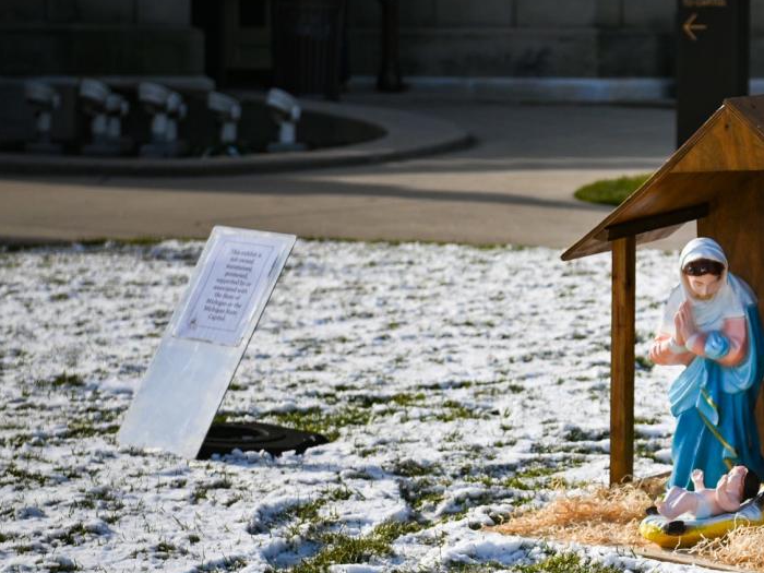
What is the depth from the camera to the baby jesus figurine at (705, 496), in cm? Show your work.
Edges: (656, 505), (747, 497)
True span across the line of sight ~ 24.7 cm
Span in the image = sqrt((747 - 656)**2 + (505 - 497)**2) = 91 px
Focal length ~ 2110 px
Distance = focal length * true span / span in the image = 2110 * 24.7 / 91 = 572.7 cm
